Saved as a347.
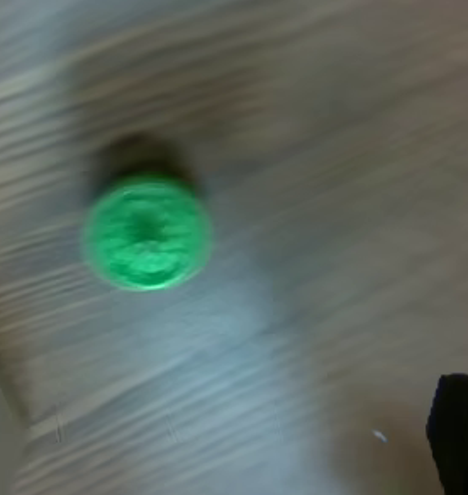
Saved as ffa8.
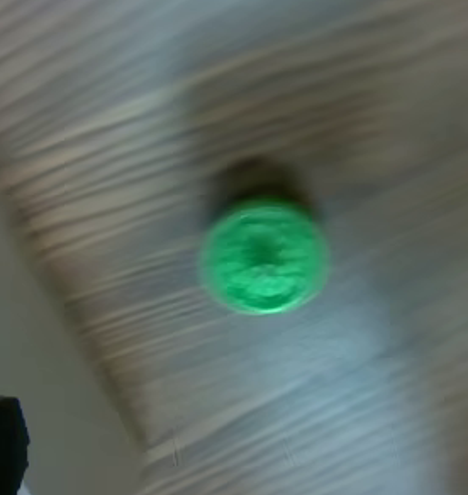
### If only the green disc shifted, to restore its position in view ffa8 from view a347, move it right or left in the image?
right

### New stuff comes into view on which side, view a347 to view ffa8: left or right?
left

